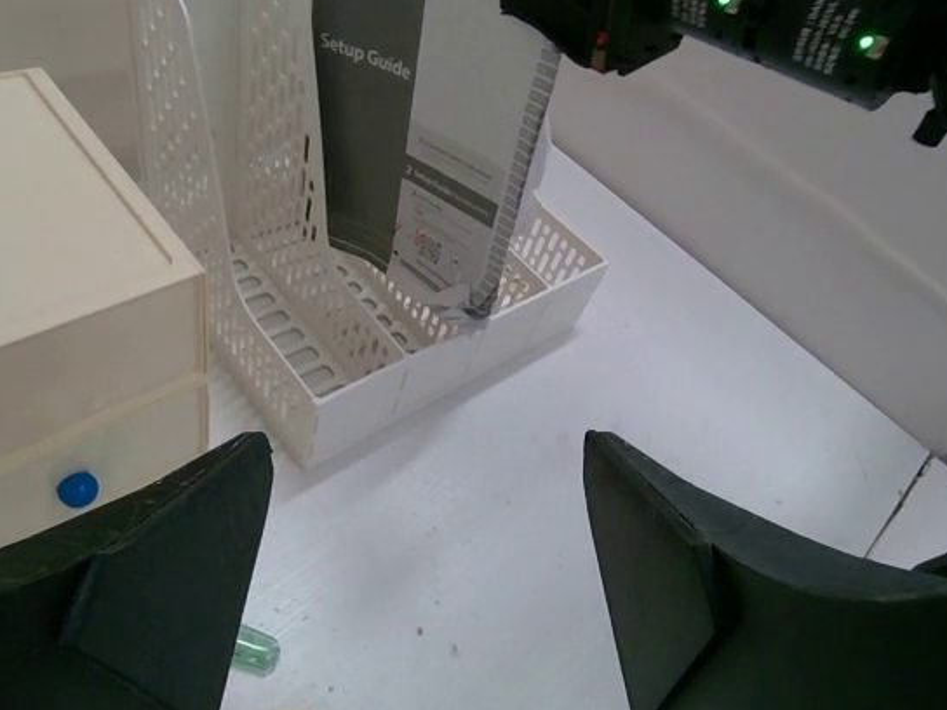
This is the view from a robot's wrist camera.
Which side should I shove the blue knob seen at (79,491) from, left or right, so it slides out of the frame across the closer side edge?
Right.
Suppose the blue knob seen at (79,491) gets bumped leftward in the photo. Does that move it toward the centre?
No.
